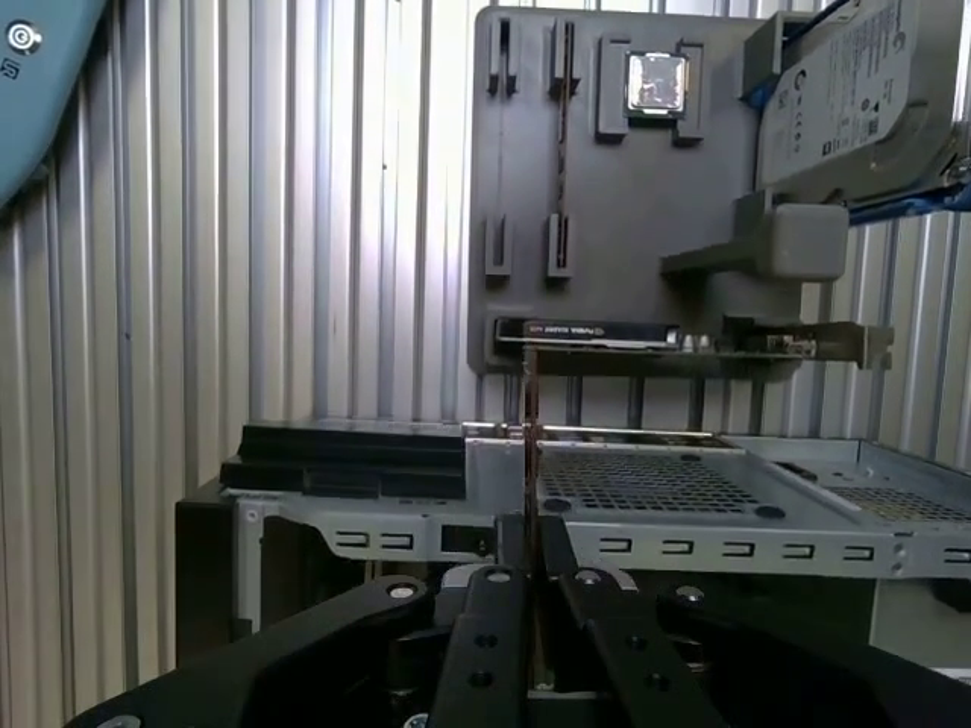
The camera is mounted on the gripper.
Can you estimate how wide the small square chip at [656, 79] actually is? Around 3.4 centimetres
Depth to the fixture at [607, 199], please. Around 35.8 centimetres
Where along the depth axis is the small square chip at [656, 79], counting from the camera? Around 34.0 centimetres
